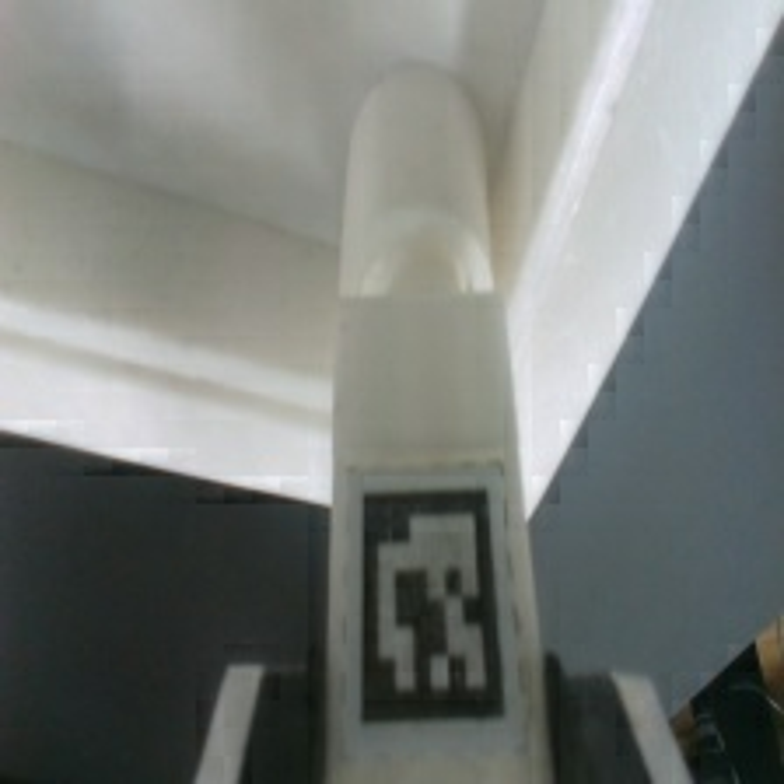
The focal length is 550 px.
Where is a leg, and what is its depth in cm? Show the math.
Pixel: (428, 421)
Edge pixels: (334, 427), (512, 427)
Size in pixels = 512 - 334 = 178 px
Physical size ~ 2.5 cm
Distance from the camera = focal length * physical size / size in pixels = 550 * 2.5 / 178 = 7.7 cm
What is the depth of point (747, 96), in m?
0.127
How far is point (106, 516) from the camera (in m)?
0.209
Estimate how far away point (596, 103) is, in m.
0.094
